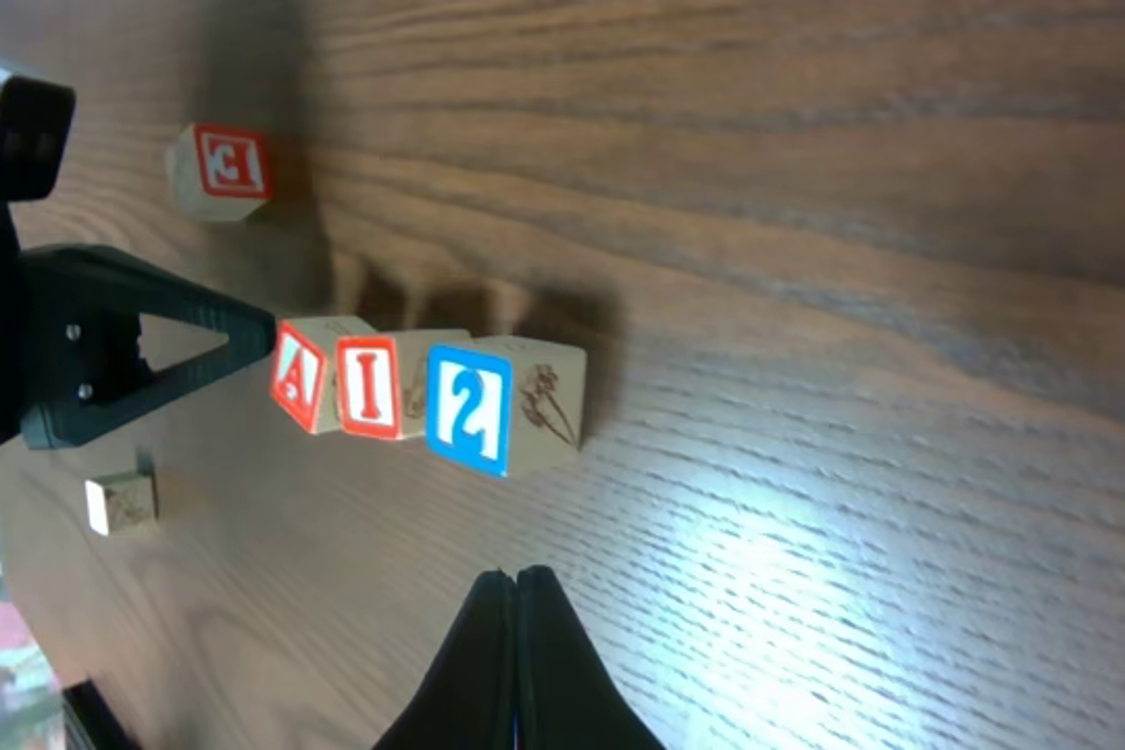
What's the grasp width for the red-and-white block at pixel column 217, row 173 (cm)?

4.0 centimetres

